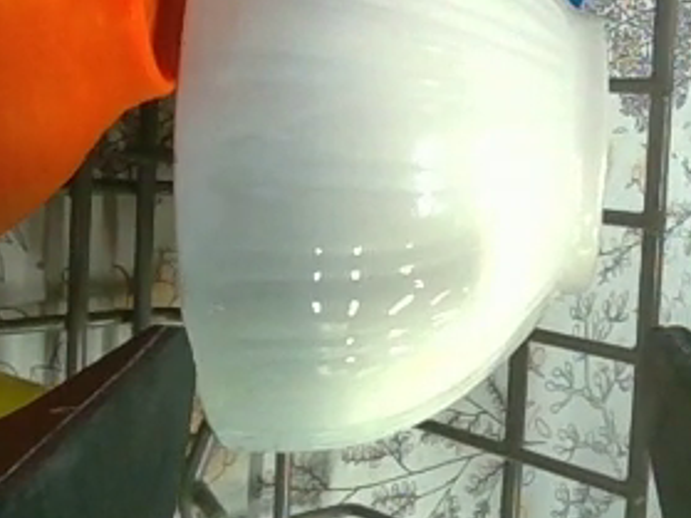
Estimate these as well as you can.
The camera is separated from the surface at [667, 370] by 131 mm.
The distance between the lens and the surface at [154, 58] is 144 mm.
Looking through the camera, the surface at [551, 182] is about 170 mm away.
In this image, the depth of the surface at [422, 154] is roughly 158 mm.
Between the surface at [102, 80] and the surface at [229, 417], the object deeper in the scene is the surface at [229, 417].
The camera sees the surface at [144, 78] at a depth of 144 mm.
distance from the surface at [154, 58] to the surface at [229, 417] is roughly 63 mm
As the crow flies, the surface at [422, 154] to the surface at [144, 78] is 42 mm.
